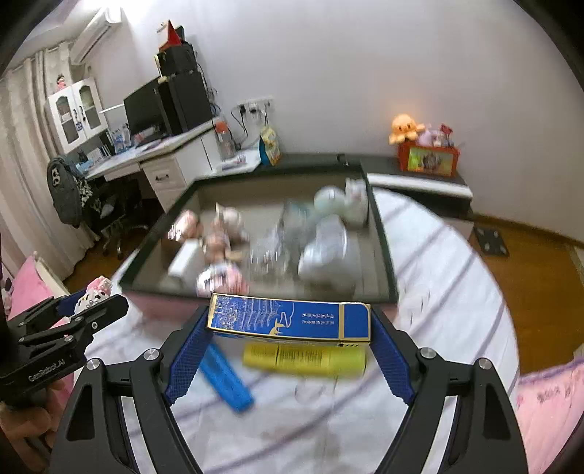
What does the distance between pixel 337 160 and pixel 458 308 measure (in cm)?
111.9

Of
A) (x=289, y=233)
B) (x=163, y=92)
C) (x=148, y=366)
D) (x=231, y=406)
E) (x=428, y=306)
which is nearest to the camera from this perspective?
(x=148, y=366)

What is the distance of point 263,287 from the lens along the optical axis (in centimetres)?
23.3

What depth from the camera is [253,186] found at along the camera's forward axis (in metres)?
0.347

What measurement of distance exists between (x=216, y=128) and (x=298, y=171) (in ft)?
3.864

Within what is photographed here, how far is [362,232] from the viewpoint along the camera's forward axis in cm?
26.8

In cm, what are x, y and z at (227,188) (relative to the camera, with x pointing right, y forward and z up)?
(-9.9, 35.5, 10.2)

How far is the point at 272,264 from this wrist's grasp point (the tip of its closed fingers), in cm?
11.4

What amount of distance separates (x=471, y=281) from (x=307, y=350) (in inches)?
7.69

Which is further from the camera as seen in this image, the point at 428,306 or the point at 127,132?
the point at 127,132

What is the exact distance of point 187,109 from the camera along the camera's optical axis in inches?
39.87

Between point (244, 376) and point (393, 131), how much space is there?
120.8 cm

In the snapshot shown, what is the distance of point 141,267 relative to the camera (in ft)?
0.772

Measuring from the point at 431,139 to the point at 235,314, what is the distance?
1220 millimetres

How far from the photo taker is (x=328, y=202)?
10.35 inches

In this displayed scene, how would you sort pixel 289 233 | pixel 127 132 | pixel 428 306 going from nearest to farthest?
pixel 428 306
pixel 289 233
pixel 127 132

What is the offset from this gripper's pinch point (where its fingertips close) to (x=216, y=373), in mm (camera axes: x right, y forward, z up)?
(-61, 35, -68)

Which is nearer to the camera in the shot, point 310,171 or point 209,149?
point 310,171

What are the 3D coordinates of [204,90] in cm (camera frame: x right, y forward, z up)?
(-51.3, 107.1, 98.7)

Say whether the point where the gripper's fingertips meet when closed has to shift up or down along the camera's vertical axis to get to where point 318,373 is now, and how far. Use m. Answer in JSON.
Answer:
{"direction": "down", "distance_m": 0.061}

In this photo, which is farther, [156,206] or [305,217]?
[156,206]

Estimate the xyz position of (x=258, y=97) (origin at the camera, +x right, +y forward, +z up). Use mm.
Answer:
(-173, 1124, 918)

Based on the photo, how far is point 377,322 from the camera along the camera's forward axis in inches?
3.71

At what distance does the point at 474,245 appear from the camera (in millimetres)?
1045

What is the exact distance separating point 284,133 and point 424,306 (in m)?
1.331

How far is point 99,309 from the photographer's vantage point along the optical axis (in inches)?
4.57

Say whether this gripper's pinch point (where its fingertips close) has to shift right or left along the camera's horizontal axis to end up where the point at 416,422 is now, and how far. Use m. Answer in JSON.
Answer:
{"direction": "right", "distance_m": 0.035}
